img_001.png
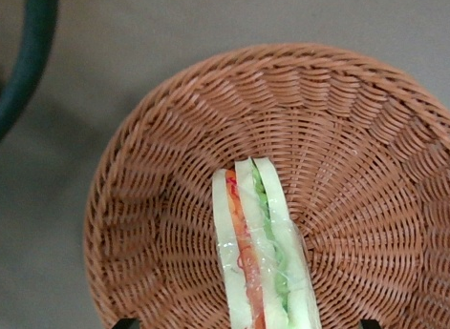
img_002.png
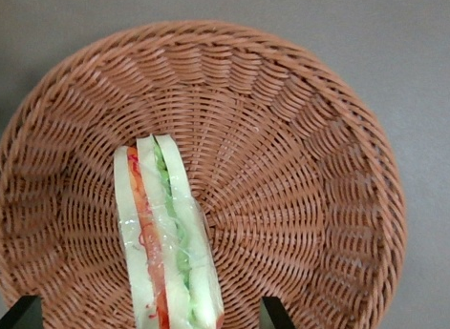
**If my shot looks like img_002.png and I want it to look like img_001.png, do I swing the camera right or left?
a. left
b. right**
a.

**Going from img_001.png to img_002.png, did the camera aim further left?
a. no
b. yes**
a.

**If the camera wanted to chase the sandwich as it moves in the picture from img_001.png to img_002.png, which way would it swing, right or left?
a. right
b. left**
b.

